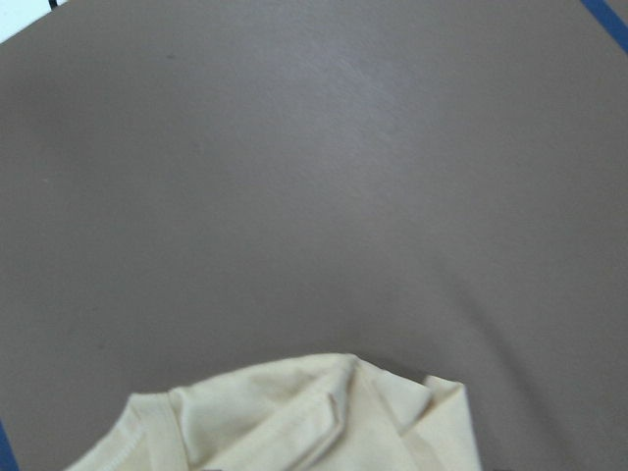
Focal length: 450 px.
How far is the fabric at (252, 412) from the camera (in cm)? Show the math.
Actual size ≈ 17.6 cm
Opposite edges: (123, 412), (468, 412)
Apparent size = 468 - 123 = 345 px
Depth = focal length × actual size / apparent size = 450 × 17.6 / 345 = 23.0 cm
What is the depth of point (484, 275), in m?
0.228
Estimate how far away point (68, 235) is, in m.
0.266
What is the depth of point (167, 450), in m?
0.232
